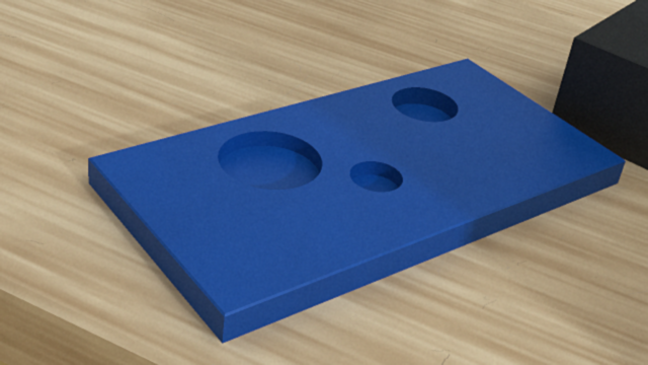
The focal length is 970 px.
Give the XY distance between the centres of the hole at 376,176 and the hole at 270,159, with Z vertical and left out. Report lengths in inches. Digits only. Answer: 1.2
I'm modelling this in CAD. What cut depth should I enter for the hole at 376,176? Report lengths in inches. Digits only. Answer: 0.2
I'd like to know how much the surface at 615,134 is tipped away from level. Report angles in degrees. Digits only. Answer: 90
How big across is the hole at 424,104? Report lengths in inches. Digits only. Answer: 0.9
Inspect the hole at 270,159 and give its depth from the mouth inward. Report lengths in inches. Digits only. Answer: 0.2
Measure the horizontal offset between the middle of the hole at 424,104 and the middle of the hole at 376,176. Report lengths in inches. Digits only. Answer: 1.9
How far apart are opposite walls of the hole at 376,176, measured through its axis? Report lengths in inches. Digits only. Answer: 0.6
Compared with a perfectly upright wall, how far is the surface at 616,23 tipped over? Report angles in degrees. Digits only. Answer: 90
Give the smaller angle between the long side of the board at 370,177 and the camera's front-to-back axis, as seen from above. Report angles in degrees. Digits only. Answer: 49
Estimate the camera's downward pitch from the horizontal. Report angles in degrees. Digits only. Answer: 35
